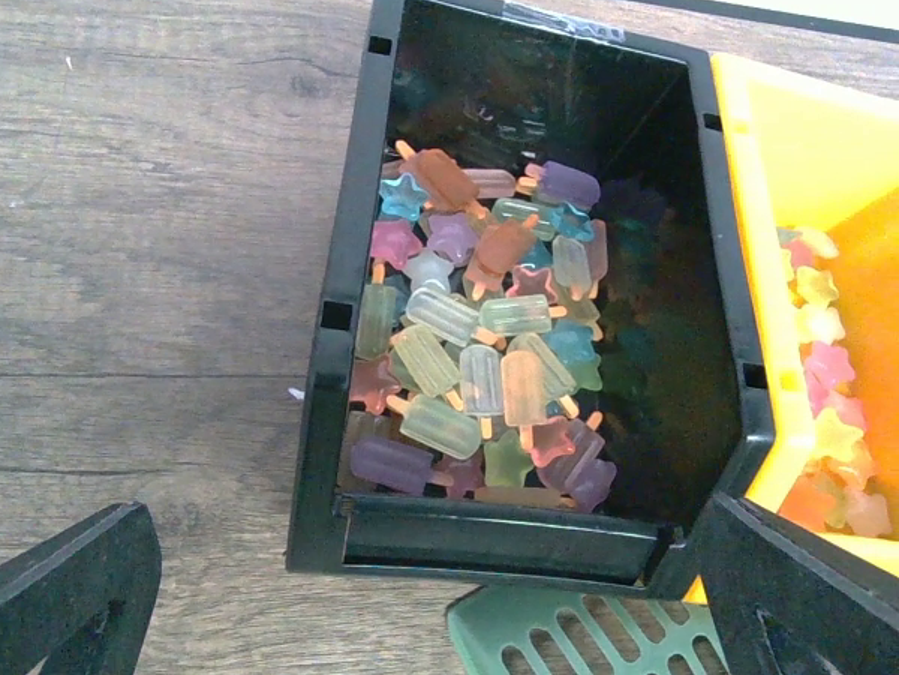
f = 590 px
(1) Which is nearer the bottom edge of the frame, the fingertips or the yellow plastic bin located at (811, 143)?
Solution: The fingertips are closer to the bottom edge than the yellow plastic bin located at (811, 143).
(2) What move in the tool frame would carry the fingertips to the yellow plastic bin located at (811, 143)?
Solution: It's 14.9 cm to the right, 3.9 cm up and 16.3 cm forward.
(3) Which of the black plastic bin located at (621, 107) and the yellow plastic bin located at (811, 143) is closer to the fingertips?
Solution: The nearer one: the black plastic bin.
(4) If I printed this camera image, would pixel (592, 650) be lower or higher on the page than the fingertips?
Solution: In the camera image, pixel (592, 650) appears lower than the fingertips.
